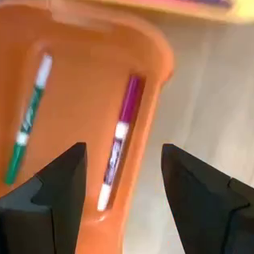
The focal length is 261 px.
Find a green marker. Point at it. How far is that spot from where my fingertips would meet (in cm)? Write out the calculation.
Where the fingertips would meet: pixel (129, 157), depth ≈ 11.0 cm
Green marker: pixel (26, 122), depth ≈ 25.1 cm
Ahead = object depth - fingertip depth = 25.1 - 11.0 = 14.1 cm
Right of the fingertips ≈ -8.6 cm
Down from the fingertips ≈ -1.0 cm
Straight-line distance = √(ahead² + right² + down²) = √(14.1² + (-8.6)² + (-1.0)²) = 16.5 cm
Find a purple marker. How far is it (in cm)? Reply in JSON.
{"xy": [119, 139], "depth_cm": 24.2}
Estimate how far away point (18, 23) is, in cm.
20.0
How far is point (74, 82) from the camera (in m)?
0.248
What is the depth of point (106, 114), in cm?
24.8
